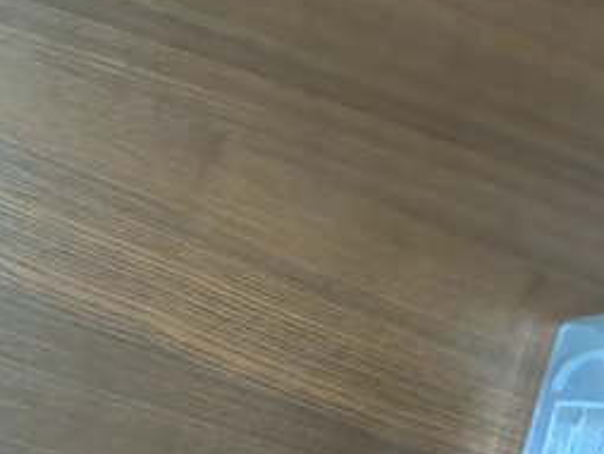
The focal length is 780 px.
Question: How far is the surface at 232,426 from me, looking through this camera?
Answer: 341 mm

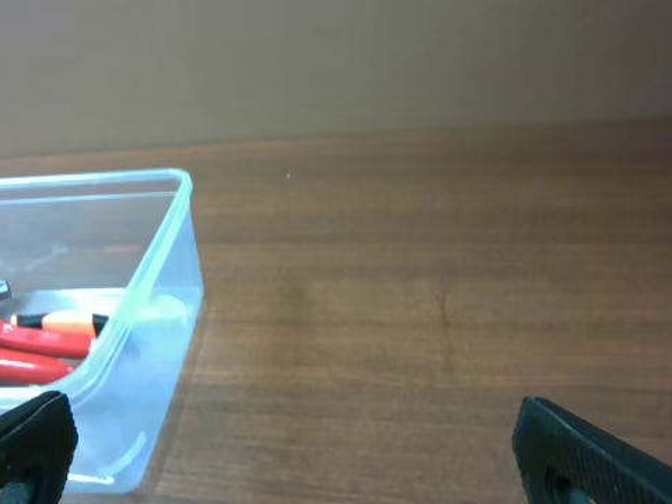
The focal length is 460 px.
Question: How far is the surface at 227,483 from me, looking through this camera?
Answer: 227 mm

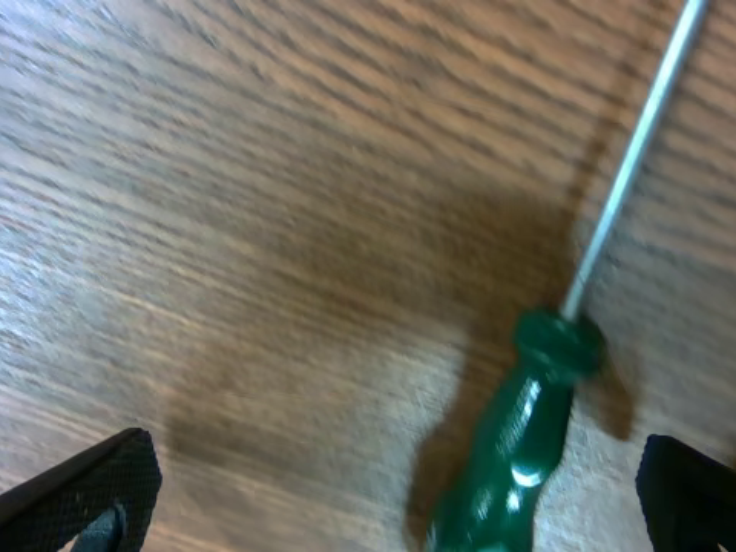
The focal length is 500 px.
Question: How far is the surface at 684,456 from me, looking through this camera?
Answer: 79 mm

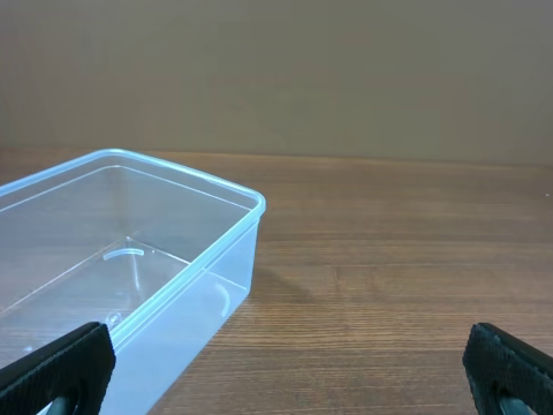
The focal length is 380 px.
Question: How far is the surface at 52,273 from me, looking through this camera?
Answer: 344 mm

